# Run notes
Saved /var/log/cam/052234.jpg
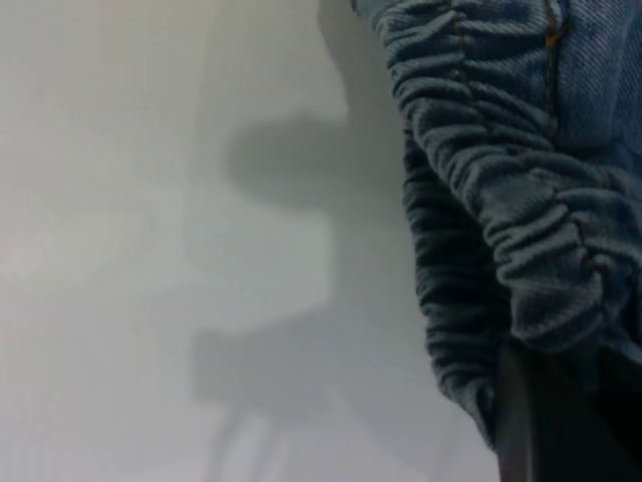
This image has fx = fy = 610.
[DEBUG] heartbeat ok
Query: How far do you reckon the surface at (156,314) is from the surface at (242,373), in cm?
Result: ~3.6cm
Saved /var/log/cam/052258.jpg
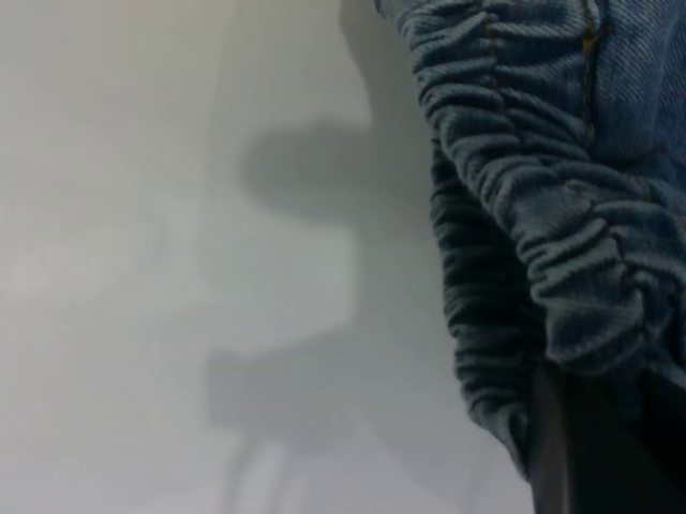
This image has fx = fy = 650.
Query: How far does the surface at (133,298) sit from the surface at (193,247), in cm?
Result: ~2.5cm
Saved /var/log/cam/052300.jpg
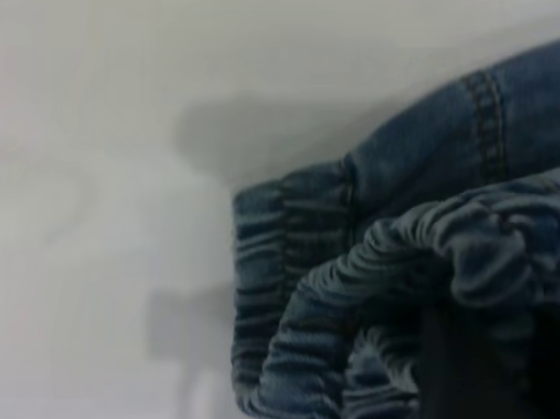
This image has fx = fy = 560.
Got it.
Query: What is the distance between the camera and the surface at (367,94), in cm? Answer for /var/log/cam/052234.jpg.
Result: ~21.0cm
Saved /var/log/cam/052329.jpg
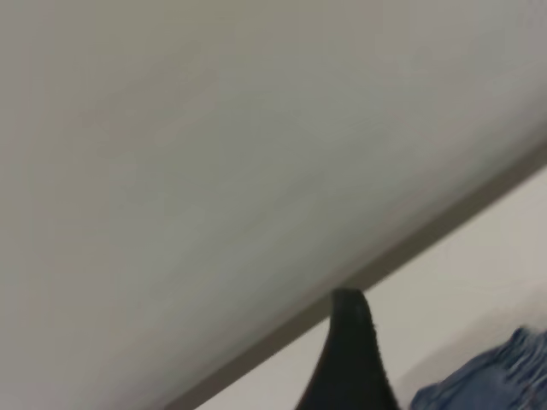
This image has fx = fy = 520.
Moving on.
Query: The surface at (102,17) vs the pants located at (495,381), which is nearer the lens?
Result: The surface at (102,17)
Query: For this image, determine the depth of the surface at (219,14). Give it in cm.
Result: ~36.0cm
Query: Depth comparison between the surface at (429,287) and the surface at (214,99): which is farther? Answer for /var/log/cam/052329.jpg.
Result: The surface at (429,287)
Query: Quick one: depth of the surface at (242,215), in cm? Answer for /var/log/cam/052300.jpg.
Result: ~19.8cm
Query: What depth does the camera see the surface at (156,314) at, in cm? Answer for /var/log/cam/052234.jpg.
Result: ~21.5cm
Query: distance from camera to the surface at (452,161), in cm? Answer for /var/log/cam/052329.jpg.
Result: ~61.3cm
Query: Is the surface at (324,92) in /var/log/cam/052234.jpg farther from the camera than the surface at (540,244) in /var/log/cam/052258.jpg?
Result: Yes
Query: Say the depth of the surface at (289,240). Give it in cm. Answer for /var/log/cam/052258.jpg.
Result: ~21.3cm
